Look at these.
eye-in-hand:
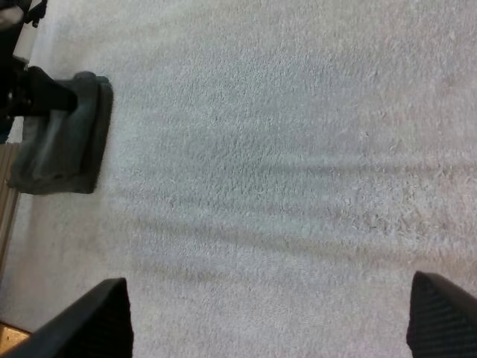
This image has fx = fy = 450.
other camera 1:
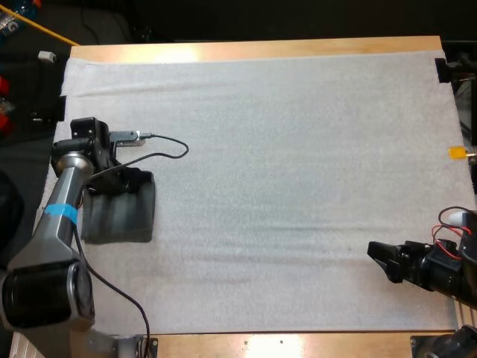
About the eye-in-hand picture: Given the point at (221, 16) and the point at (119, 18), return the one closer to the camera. The point at (221, 16)
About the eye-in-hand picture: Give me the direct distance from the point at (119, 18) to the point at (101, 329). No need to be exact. Approximately 24 inches
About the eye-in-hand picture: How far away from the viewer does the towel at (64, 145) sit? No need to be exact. Approximately 22 inches
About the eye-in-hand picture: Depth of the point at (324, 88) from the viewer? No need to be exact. Approximately 16 inches
